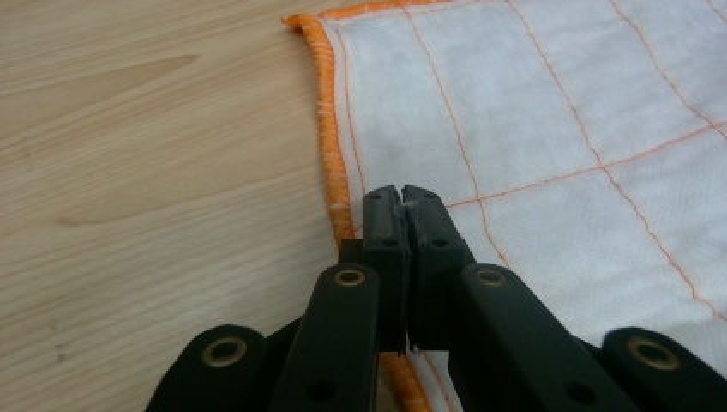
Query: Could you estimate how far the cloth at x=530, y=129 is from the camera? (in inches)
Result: That's 5.3 in.
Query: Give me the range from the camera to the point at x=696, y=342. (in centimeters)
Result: Around 9.8 cm.
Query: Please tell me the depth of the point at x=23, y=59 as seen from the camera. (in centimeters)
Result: About 14.2 cm.
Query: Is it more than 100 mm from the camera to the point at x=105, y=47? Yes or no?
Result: Yes.
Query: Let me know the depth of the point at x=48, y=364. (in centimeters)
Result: Roughly 9.6 cm from the viewpoint.
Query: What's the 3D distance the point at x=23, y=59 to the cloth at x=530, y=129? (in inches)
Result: Around 7.6 in.
